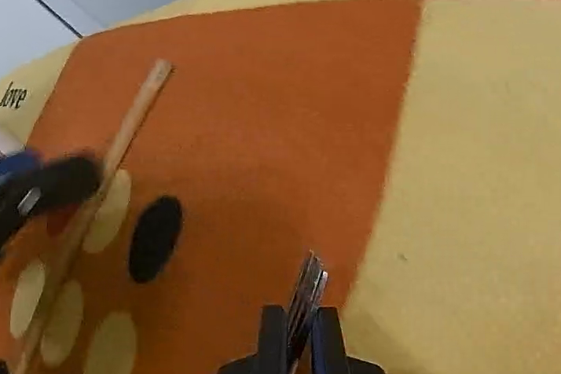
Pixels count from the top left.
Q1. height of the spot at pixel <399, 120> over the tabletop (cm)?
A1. 0.0 cm

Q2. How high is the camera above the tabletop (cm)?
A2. 12.6 cm

